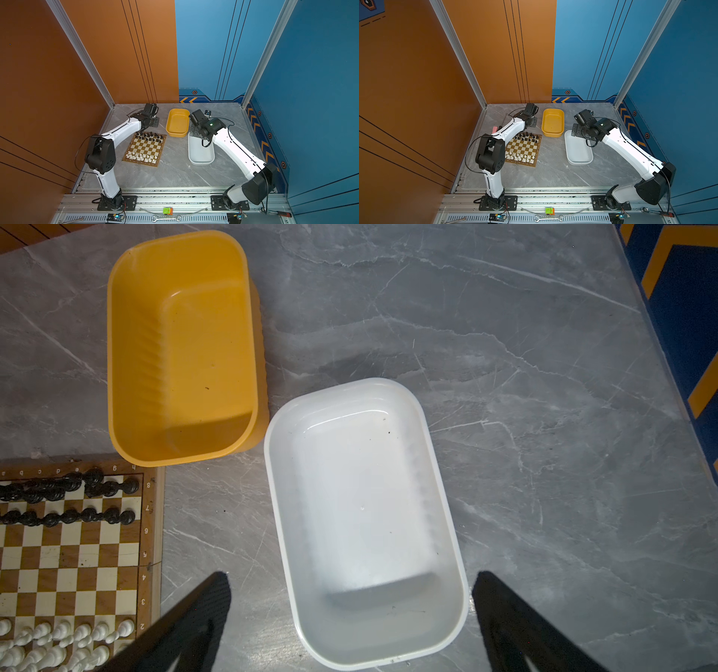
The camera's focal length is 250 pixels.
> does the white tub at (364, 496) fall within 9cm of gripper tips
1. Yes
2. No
2
